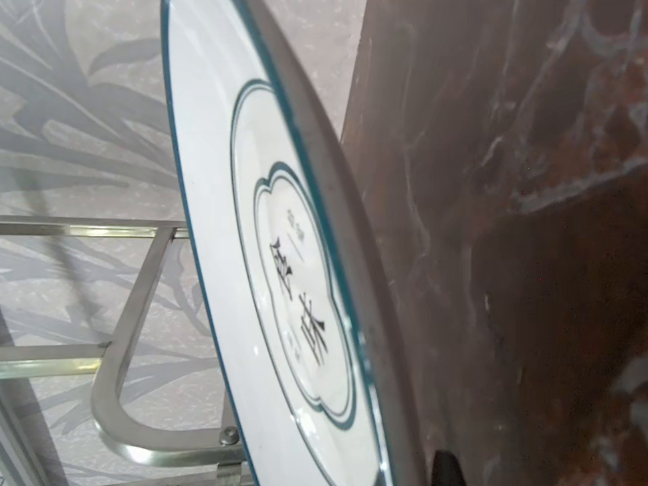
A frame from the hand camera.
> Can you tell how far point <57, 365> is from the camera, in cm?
29.6cm
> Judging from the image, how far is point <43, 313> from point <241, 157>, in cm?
55.3cm
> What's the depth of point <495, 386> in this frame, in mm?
139mm
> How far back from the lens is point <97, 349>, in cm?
30.3cm
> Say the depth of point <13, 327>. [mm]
633mm
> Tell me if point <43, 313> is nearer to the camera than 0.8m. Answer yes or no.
yes
